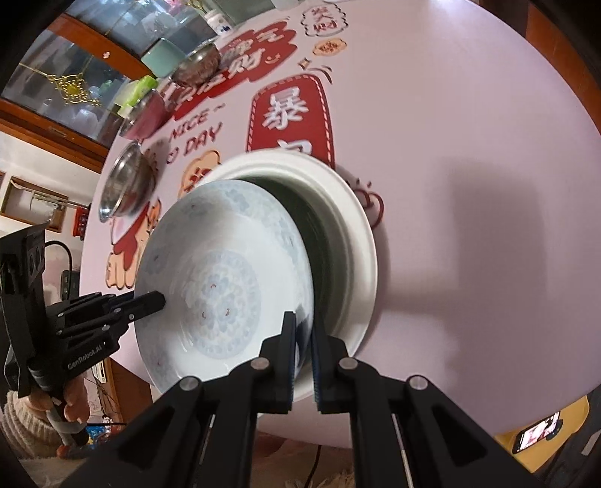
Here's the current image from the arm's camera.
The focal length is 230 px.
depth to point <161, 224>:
17 centimetres
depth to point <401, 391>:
6 centimetres
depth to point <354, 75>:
20 centimetres
